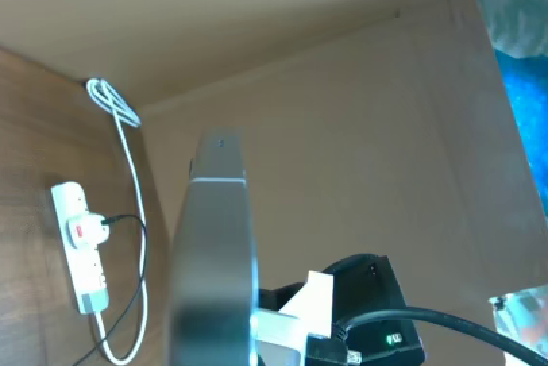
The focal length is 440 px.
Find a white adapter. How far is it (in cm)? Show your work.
Pixel: (84, 228)
Endpoints: (73, 182), (102, 310)
Size in pixels = √((102 - 73)² + (310 - 182)²) = 131 px
Real size ≈ 20.4 cm
Depth = focal length · real size / size in pixels = 440 · 20.4 / 131 = 68.5 cm
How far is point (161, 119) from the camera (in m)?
1.065
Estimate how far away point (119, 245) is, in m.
0.819
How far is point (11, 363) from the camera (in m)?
0.509
